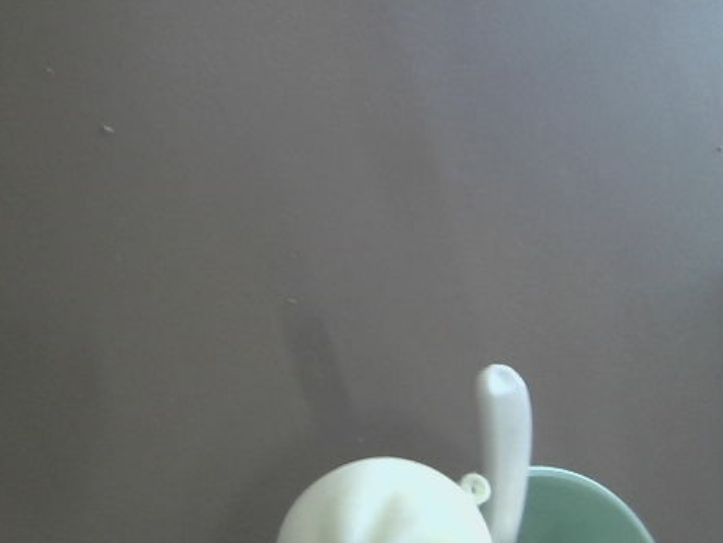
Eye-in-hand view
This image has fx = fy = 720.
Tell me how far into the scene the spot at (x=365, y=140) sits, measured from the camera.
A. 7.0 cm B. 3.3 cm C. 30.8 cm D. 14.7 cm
C
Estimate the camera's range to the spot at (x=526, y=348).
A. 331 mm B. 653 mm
A
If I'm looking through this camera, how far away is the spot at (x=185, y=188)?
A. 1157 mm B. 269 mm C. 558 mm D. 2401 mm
B
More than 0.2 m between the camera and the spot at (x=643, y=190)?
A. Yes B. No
A
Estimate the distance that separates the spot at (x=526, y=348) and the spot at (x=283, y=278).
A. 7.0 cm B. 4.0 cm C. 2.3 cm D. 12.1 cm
D
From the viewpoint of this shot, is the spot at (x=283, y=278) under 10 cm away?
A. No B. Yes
A
